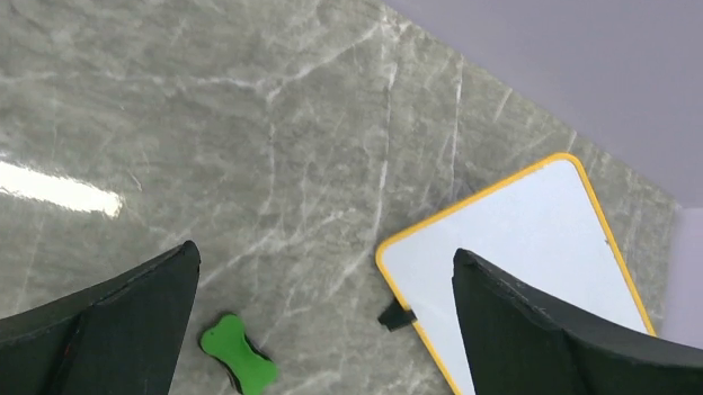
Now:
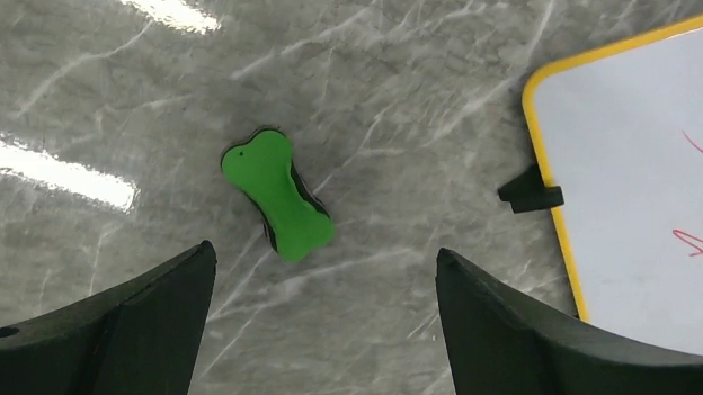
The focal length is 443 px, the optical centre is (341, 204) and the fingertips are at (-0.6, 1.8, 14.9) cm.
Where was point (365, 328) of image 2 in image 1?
out of view
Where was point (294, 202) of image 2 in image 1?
[249, 357]
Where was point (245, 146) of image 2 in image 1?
[214, 328]
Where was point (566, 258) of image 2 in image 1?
[433, 355]
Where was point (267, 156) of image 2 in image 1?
[228, 331]
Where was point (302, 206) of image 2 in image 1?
[255, 358]
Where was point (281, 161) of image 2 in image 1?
[237, 332]
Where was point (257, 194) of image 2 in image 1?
[224, 356]
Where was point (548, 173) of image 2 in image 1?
[403, 302]
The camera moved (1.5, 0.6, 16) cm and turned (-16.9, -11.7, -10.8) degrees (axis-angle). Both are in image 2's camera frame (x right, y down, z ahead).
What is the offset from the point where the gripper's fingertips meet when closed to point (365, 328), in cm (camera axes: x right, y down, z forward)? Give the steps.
Same point in image 1: out of view, so can't triangulate
Depth ~ 30.6 cm
Right of the camera = (x - centre x) * depth / focal length = (365 - 341) * 30.6 / 443 = 1.7 cm
Down from the camera = (y - centre y) * depth / focal length = (328 - 204) * 30.6 / 443 = 8.6 cm
From the fingertips = (right, down, depth) - fingertips = (1.7, 8.6, 30.6) - (-0.6, 1.8, 14.9) = (2.3, 6.8, 15.7) cm
Between the fingers? no
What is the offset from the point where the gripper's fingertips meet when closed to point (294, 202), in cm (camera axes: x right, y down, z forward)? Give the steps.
Same point in image 1: (249, 357)
Lens distortion: small
Corrected for the turn = (249, 357) rotated by (16.9, 11.7, 10.8) degrees = (330, 209)
Shift in x = 330 - 294 = 36 px
Pixels from centre = 330 - 341 = -11 px
Depth = (focal length * move right - pixels from centre * move ahead) / shift = (443 * 1.5 - (-11) * 16) / 36 = (664.5 - (-176)) / 36 = 840.5 / 36 = 23.3 cm
Right of the camera = (x - centre x) * depth / focal length = (294 - 341) * 23.3 / 443 = -2.5 cm
Down from the camera = (y - centre y) * depth / focal length = (202 - 204) * 23.3 / 443 = -0.1 cm
From the fingertips = (right, down, depth) - fingertips = (-2.5, -0.1, 23.3) - (-0.6, 1.8, 14.9) = (-1.9, -1.9, 8.4) cm
Between the fingers? no
